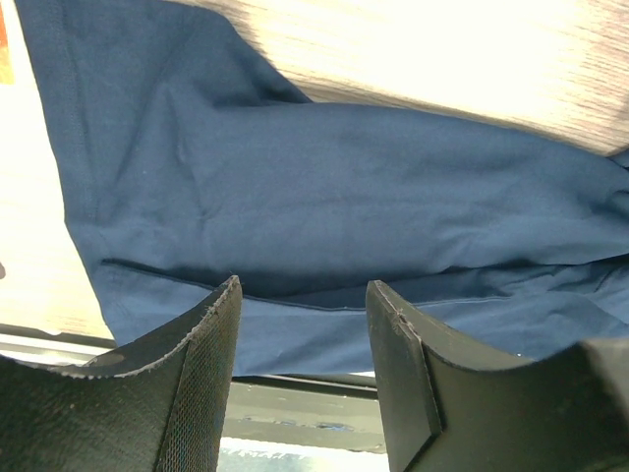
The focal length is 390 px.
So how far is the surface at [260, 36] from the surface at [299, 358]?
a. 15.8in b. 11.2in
b.

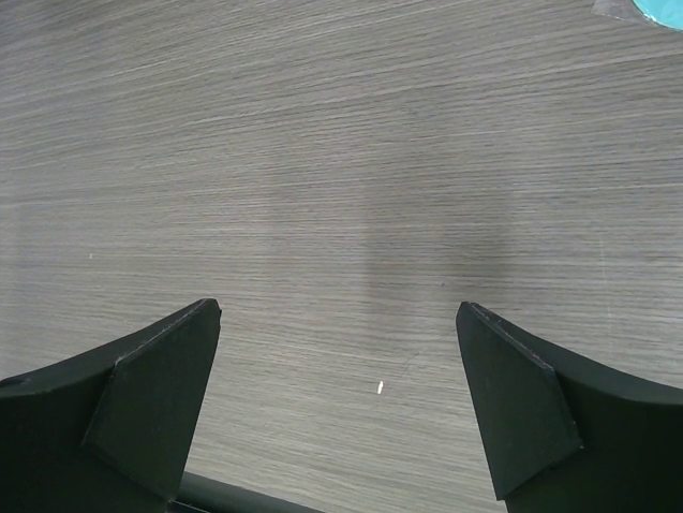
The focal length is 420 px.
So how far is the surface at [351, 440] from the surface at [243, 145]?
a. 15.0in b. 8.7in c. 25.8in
b.

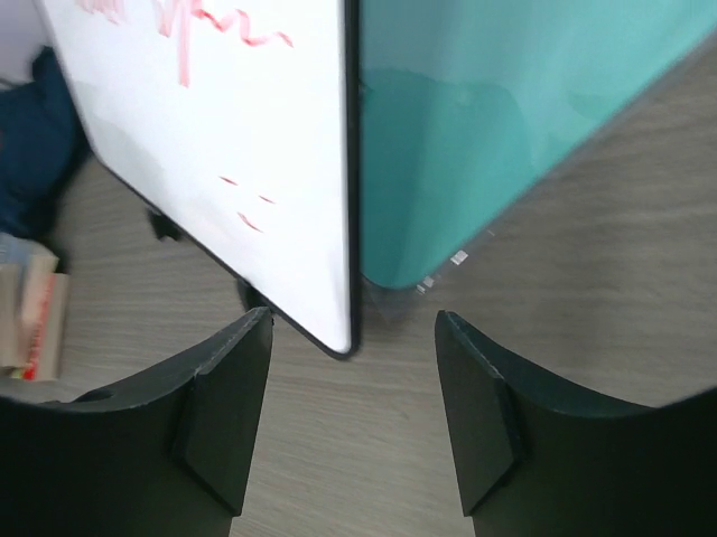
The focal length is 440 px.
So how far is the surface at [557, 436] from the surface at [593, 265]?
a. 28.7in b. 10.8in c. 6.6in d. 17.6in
c.

